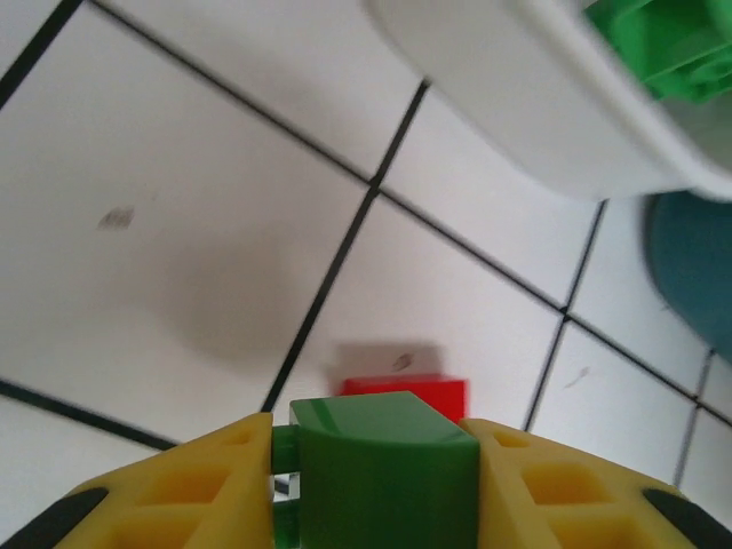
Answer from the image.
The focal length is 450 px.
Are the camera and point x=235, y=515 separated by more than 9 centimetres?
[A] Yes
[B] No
B
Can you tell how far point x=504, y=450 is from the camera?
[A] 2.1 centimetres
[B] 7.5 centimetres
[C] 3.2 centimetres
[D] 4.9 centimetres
B
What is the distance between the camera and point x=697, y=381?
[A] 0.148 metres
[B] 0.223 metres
B
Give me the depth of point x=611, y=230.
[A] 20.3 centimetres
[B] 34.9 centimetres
A
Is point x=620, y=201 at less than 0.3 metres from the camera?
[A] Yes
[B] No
A
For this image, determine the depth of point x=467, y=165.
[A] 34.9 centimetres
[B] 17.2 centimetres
B
